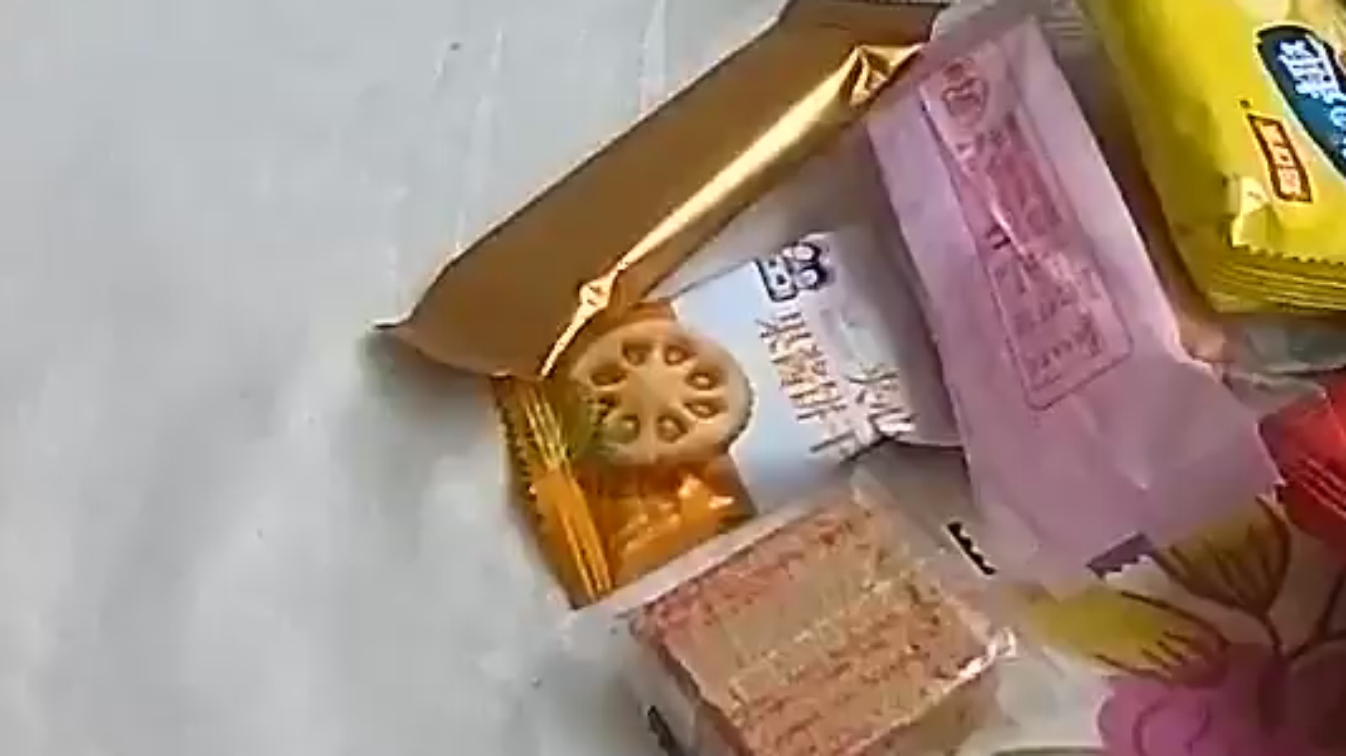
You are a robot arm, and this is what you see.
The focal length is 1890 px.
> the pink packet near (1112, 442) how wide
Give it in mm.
~34 mm.
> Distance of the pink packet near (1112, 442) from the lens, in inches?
~10.2 in.
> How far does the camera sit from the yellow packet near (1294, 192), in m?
~0.266 m.
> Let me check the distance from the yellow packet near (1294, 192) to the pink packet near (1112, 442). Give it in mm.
~45 mm.
